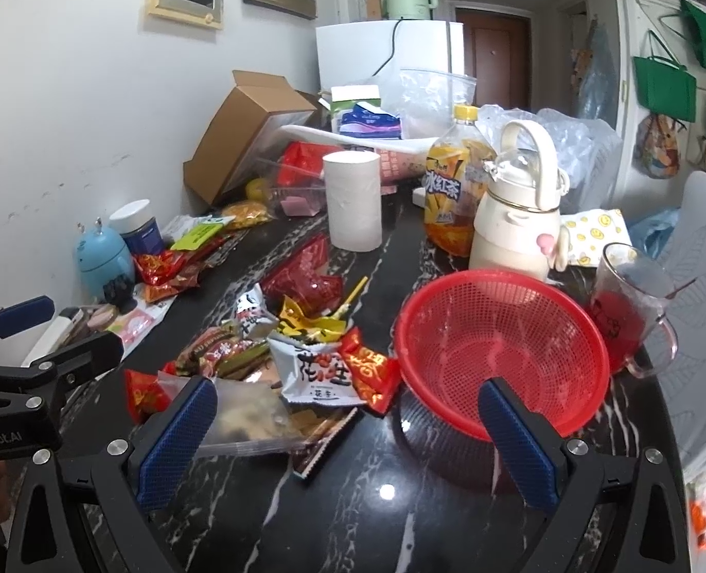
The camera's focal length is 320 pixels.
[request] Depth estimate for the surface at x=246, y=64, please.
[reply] 0.665 metres
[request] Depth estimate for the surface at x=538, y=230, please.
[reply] 0.264 metres
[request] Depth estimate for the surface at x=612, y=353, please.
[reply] 0.215 metres
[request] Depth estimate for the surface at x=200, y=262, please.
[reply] 0.449 metres
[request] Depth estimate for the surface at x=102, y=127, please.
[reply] 0.342 metres
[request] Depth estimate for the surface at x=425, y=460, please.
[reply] 0.205 metres
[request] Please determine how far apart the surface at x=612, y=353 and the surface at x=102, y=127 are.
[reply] 0.728 metres
